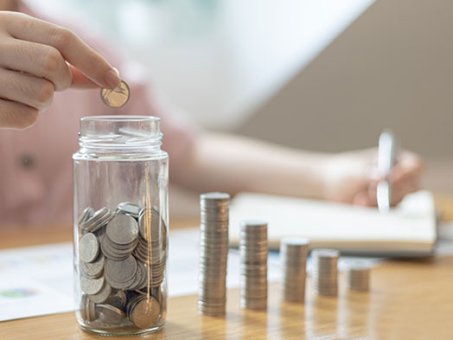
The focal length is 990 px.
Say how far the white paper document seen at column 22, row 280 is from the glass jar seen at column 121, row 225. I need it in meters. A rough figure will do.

~0.19 meters

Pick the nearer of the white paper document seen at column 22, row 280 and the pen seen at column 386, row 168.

the white paper document

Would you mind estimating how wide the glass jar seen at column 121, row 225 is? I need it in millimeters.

~66 millimeters

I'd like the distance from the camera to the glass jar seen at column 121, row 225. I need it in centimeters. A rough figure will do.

~68 centimeters

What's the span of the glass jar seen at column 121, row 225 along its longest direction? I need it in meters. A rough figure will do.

~0.15 meters

